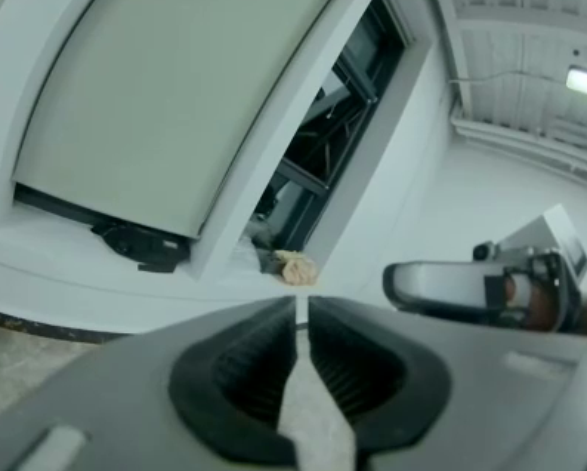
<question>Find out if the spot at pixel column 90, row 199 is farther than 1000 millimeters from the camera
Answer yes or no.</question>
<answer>no</answer>
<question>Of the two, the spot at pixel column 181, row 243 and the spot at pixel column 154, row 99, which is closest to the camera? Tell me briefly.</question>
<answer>The spot at pixel column 154, row 99, I think.</answer>
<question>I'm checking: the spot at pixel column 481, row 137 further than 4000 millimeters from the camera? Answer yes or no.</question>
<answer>no</answer>
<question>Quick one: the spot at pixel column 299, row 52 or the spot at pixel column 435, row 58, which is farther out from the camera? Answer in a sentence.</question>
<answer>The spot at pixel column 435, row 58 sits farther back.</answer>
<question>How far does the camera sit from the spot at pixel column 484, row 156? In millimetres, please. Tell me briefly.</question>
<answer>About 1980 millimeters.</answer>
